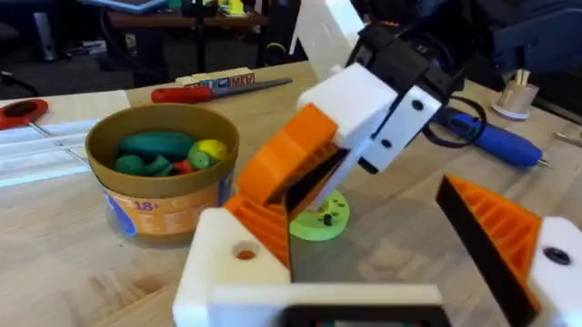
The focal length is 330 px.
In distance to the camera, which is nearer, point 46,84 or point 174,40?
point 46,84

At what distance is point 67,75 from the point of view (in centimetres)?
253.6

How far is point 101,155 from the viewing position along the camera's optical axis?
12.60 inches

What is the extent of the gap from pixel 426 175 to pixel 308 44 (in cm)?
32.1

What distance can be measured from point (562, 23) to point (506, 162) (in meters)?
0.423

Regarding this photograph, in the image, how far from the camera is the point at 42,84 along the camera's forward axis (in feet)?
7.809

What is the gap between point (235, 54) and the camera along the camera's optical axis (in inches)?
130.49

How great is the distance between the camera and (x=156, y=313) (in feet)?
0.921

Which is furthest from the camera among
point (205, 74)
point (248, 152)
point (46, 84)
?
point (46, 84)

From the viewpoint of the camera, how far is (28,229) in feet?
1.089

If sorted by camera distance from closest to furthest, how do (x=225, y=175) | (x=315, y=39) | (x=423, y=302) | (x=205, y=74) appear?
(x=423, y=302), (x=315, y=39), (x=225, y=175), (x=205, y=74)

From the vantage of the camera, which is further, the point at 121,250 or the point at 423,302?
the point at 121,250

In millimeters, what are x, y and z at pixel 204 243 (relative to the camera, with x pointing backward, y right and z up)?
(-164, -42, -38)

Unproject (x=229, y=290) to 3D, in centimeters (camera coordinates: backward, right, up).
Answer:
(-13.4, -2.4, -5.0)

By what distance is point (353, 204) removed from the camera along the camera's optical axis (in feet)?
1.398

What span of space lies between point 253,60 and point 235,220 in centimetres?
326.3

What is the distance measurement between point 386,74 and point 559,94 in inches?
70.69

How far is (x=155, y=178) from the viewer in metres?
0.268

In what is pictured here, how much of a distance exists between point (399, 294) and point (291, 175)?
65 mm

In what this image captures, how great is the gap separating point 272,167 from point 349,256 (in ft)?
0.795

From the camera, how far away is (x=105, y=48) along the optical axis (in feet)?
9.435

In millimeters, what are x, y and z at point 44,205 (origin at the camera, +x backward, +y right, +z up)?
(-358, -264, -42)

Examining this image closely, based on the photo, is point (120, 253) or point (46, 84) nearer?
point (120, 253)
